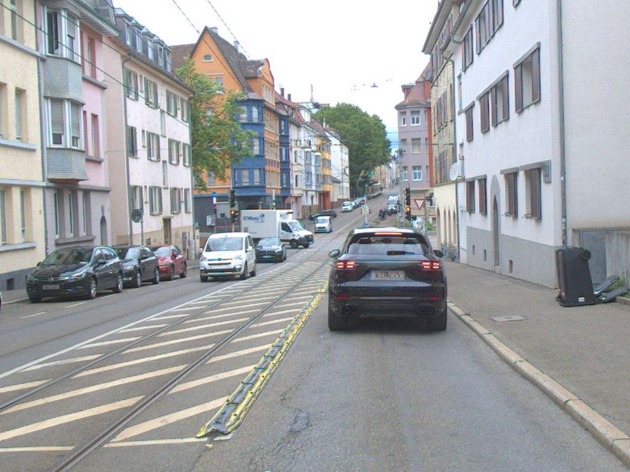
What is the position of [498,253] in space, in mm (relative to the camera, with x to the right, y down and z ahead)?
(6416, 607, 29750)

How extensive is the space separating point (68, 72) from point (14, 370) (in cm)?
2469

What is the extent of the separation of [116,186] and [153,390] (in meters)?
36.1

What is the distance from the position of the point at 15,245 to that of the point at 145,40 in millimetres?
24539

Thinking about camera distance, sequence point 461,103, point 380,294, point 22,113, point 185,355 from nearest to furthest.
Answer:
1. point 185,355
2. point 380,294
3. point 22,113
4. point 461,103

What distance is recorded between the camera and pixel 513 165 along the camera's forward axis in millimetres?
25830

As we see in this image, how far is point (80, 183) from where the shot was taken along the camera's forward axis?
121ft

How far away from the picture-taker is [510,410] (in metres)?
7.73

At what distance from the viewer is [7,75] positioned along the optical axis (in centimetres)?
2997

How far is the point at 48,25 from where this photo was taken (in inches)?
1323

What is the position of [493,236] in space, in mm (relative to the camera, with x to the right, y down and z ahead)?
(6312, 11, 30130)

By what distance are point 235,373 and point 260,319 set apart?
6.83 m

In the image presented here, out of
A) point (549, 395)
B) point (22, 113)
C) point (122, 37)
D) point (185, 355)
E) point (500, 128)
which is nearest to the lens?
point (549, 395)

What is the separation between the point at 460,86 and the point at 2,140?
20.7 m

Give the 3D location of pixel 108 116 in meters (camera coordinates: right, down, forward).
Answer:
(-10.26, -5.70, 44.21)

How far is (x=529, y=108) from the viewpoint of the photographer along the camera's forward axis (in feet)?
74.6

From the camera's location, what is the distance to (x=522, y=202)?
24.4 metres

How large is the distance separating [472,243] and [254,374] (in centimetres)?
2728

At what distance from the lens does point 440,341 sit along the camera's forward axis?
13.0 meters

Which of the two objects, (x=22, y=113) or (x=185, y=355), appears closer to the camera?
(x=185, y=355)

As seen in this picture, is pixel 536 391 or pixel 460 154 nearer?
pixel 536 391

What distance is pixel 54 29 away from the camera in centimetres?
3415
